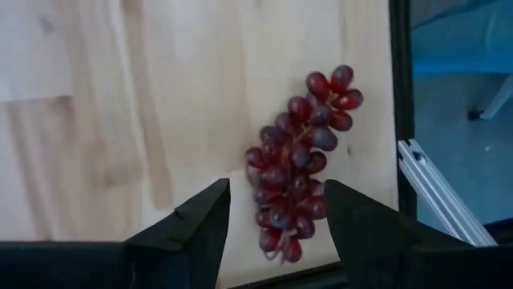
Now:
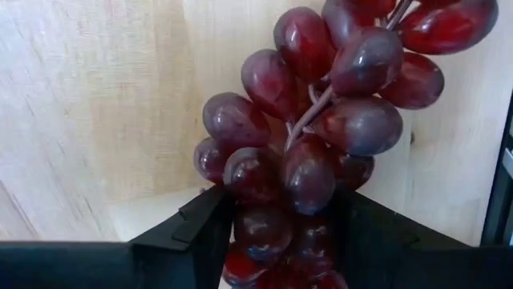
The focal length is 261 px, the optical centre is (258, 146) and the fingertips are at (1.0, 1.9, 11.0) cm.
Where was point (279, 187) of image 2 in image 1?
[289, 160]
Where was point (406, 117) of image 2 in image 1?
[340, 136]
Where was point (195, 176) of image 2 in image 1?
[247, 164]
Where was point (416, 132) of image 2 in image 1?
[350, 149]
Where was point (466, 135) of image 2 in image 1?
[374, 151]
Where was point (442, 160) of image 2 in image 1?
[365, 162]
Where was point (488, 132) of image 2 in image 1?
[387, 151]
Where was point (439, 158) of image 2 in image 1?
[363, 161]
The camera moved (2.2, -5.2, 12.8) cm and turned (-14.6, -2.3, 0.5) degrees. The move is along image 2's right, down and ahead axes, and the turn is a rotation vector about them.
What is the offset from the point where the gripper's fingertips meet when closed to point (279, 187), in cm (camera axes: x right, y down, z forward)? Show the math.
In image 1: (289, 160)
Lens distortion: small
Corrected for the turn = (289, 160) rotated by (14.6, 2.3, -0.5) degrees = (300, 92)
Parallax in y = 92 − 187 = -95 px
Pixels from centre = 92 − 146 = -54 px
Depth = (focal length × move down − pixels from centre × move ahead) ÷ parallax = (261 × (-5.2) − (-54) × 12.8) ÷ (-95) = (-1357.2 − (-691.2)) ÷ (-95) = -666 ÷ (-95) = 7.0 cm
Right of the camera = (x − centre x) × depth ÷ focal length = (279 − 258) × 7.0 ÷ 261 = 0.6 cm
Down from the camera = (y − centre y) × depth ÷ focal length = (187 − 146) × 7.0 ÷ 261 = 1.1 cm
Offset = (right, down, depth) − fingertips = (0.6, 1.1, 7.0) − (1.0, 1.9, 11.0) = (-0.4, -0.8, -4.0) cm
Is that point where the fingertips would close? no
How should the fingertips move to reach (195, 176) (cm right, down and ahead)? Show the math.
In image 1: (247, 164)
Lens distortion: small
Corrected for the turn = (247, 164) rotated by (14.6, 2.3, -0.5) degrees = (257, 97)
Parallax in y = 97 − 176 = -79 px
Pixels from centre = 97 − 146 = -49 px
Depth = (focal length × move down − pixels from centre × move ahead) ÷ parallax = (261 × (-5.2) − (-49) × 12.8) ÷ (-79) = (-1357.2 − (-627.2)) ÷ (-79) = -730 ÷ (-79) = 9.2 cm
Right of the camera = (x − centre x) × depth ÷ focal length = (195 − 258) × 9.2 ÷ 261 = -2.2 cm
Down from the camera = (y − centre y) × depth ÷ focal length = (176 − 146) × 9.2 ÷ 261 = 1.1 cm
Offset = (right, down, depth) − fingertips = (-2.2, 1.1, 9.2) − (1.0, 1.9, 11.0) = (-3.2, -0.8, -1.8) cm
Is that point where the fingertips would close? maybe
